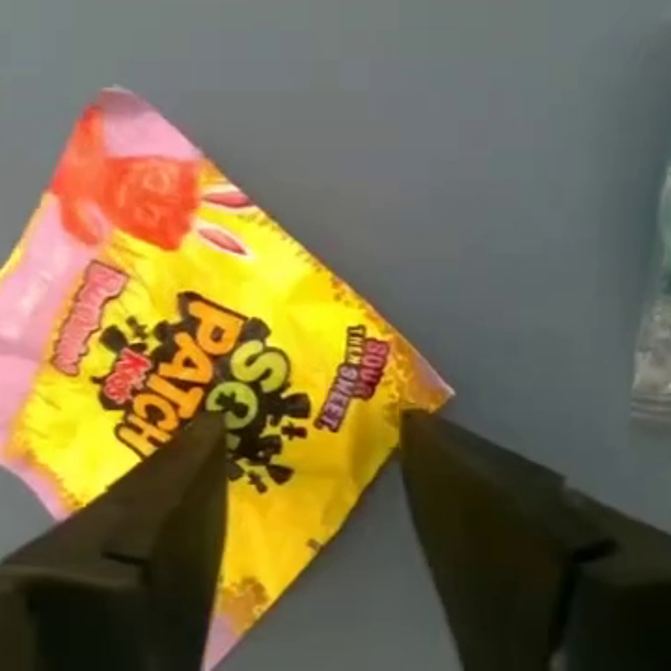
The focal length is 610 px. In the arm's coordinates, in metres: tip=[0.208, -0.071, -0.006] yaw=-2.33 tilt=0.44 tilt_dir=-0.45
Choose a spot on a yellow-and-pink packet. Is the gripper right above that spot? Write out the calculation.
Yellow-and-pink packet: at (196, 355)
Going straight down, the gripper lands at: (310, 447)
Gap right in the image ≈ -0.019 m
Gap up in the image ≈ 0.017 m
Image right, in the arm's axes = (cos(yaw), sin(yaw)) = (cos(-2.33), sin(-2.33)) = (-0.688, -0.725)
Image up, in the arm's axes = (-sin(yaw), cos(yaw)) = (0.725, -0.688)
Move = gap right × image right + gap up × image up = -0.019 × (-0.688, -0.725) + 0.017 × (0.725, -0.688) = (0.025, 0.002) m
Target = tip + move = (0.208, -0.071) + (0.025, 0.002) = (0.233, -0.069) m
Length of the move = √(0.025² + 0.002²) = 0.025 m
Lined up (within 0.02 m)? 0.025 ≥ 0.02, so no
